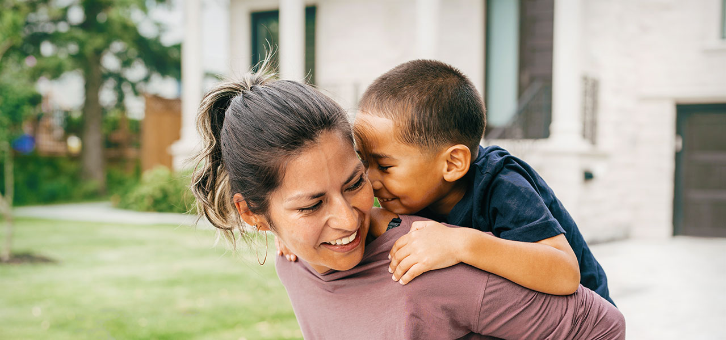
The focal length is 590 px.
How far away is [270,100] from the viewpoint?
135 cm

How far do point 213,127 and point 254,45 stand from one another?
38.0 ft

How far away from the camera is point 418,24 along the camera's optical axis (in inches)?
359

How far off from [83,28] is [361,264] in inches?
591

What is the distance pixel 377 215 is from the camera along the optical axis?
1517mm

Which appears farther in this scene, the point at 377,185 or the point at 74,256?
the point at 74,256

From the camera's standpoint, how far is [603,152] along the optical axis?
8891 mm

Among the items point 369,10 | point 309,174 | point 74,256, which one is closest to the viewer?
point 309,174

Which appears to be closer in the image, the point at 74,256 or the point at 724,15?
the point at 74,256

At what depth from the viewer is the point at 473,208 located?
5.19 feet

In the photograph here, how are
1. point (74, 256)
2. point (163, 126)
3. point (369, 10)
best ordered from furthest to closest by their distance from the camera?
point (163, 126) → point (369, 10) → point (74, 256)

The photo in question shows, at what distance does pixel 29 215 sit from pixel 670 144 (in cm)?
1195

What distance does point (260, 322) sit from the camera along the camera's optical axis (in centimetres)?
507

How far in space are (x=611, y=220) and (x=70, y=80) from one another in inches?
527

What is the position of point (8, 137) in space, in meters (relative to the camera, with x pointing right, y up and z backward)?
(-5.01, 0.45, -8.31)

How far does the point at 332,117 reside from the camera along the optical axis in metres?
1.36

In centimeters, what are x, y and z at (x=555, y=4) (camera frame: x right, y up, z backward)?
(273, 234, -833)

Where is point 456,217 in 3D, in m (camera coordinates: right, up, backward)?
(0.26, -0.13, -1.63)

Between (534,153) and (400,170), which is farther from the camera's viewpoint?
(534,153)

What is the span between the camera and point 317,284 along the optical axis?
4.88 feet

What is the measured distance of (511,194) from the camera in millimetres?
1496

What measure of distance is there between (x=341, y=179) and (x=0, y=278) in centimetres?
699

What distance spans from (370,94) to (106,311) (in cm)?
487
